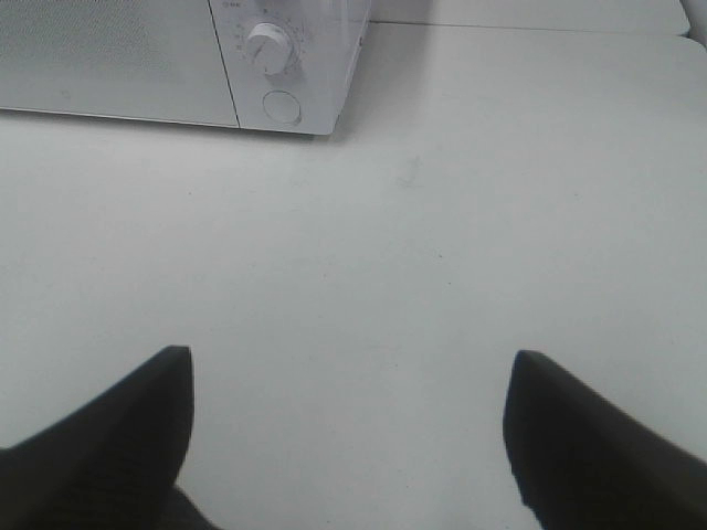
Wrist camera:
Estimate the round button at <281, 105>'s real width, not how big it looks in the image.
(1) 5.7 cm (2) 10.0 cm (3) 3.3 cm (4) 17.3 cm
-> 3
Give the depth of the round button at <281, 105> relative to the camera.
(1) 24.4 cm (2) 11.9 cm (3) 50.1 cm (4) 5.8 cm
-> 3
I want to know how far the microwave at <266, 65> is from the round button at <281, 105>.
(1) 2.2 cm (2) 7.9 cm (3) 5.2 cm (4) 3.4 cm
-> 3
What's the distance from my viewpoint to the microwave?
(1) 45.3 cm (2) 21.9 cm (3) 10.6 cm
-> 1
